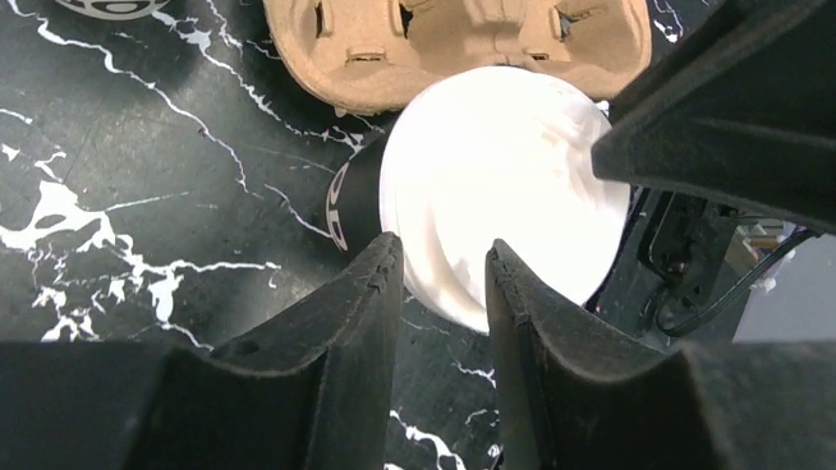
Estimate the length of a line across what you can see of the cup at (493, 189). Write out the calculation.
Real span ≈ 8.5 cm
Edge pixels: (420, 301), (564, 82)
Apparent span = √((564 − 420)² + (301 − 82)²) = 262 px
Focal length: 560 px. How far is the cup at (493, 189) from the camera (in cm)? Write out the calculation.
Depth = focal length × real span ÷ apparent span = 560 × 8.5 ÷ 262 = 18.2 cm
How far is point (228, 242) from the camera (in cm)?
23.9
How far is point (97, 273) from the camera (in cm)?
21.4
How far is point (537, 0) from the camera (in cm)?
33.0
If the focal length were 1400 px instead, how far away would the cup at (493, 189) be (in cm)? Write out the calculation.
Depth = focal length × real span ÷ apparent span = 1400 × 8.5 ÷ 262 = 45.4 cm
